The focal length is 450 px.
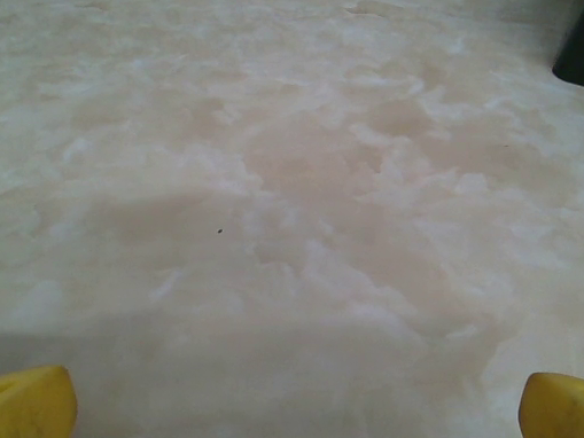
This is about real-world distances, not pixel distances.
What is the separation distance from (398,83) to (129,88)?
167mm

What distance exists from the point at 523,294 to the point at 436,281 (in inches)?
1.40

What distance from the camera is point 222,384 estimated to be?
6.14 inches

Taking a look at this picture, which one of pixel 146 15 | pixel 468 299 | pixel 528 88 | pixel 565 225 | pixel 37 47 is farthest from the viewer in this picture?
pixel 146 15

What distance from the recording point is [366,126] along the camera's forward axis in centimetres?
25.6

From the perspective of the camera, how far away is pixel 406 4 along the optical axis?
364mm

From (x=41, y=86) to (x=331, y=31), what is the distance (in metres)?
0.198

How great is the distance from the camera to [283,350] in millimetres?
165

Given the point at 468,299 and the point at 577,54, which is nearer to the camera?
the point at 468,299

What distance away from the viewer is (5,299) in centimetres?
17.7

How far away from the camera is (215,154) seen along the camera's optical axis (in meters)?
0.237

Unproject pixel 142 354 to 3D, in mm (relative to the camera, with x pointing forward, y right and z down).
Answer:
(163, -54, 49)

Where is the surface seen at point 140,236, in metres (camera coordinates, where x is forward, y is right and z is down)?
(0.199, -0.067, 0.008)

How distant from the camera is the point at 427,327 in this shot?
0.564 feet

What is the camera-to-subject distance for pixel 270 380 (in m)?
0.157

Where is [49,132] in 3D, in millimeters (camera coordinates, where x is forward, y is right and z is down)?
(248, -133, -48)

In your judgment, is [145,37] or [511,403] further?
[145,37]

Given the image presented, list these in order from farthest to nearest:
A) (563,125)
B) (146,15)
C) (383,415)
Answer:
(146,15), (563,125), (383,415)

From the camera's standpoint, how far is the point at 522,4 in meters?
0.368

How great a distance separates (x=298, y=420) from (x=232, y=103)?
18.4 centimetres

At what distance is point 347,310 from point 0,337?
0.430 ft

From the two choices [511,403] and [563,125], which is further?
[563,125]
